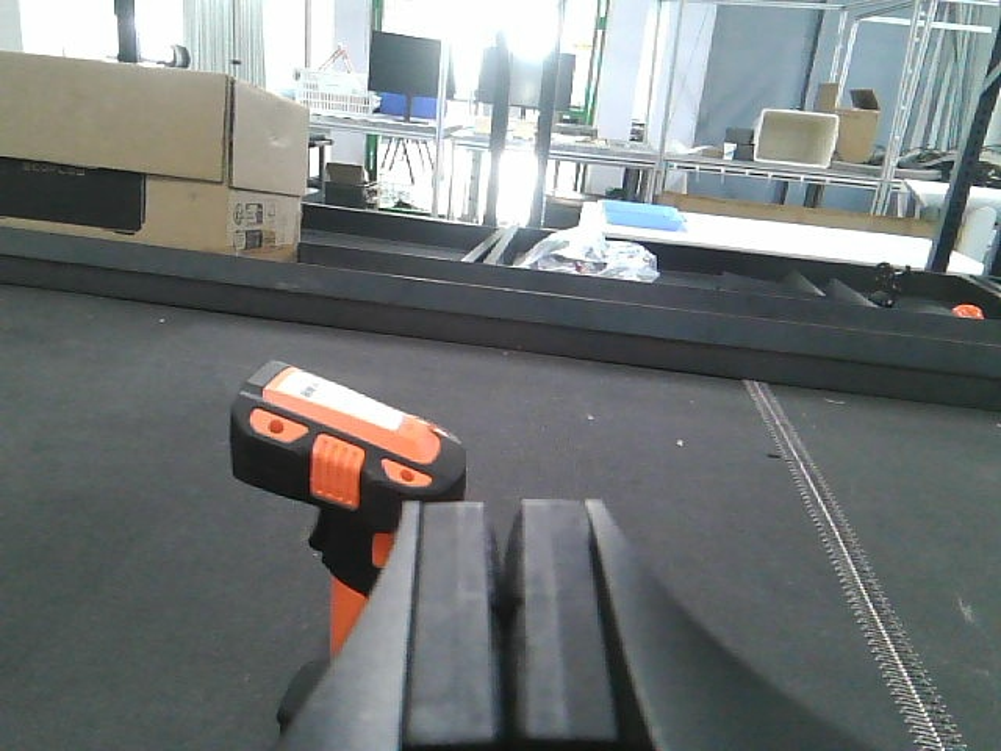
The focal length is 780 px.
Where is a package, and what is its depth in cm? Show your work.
Location: (168, 157)
Edge pixels: (139, 242), (158, 68)
Size in pixels = √((158 - 139)² + (242 - 68)²) = 175 px
Physical size ≈ 22.2 cm
Depth = focal length × physical size / size in pixels = 780 × 22.2 / 175 = 98.9 cm
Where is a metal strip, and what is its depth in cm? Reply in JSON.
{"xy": [929, 723], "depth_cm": 43.3}
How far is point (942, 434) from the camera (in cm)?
82.3
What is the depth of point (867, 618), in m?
0.517
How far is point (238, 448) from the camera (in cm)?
31.8
